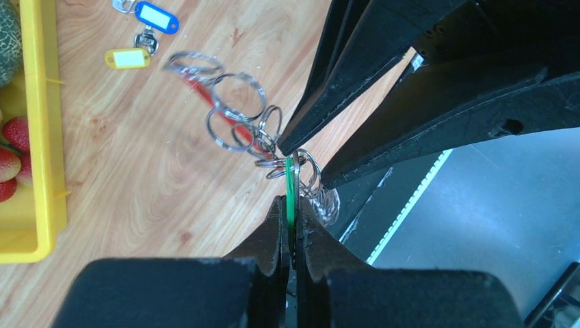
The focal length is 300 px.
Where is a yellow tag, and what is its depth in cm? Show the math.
Position in the image: (122, 58)
Edges: (105, 60), (149, 57)
Span in the image = sqrt((149 - 105)^2 + (60 - 57)^2) = 44 px
Real span: about 4.9 cm
Depth = focal length * real span / span in the image = 300 * 4.9 / 44 = 33.4 cm
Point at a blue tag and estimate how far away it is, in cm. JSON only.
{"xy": [152, 15], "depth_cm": 33.4}
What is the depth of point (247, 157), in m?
0.385
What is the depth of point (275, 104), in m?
0.382
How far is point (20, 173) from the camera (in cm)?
30.3
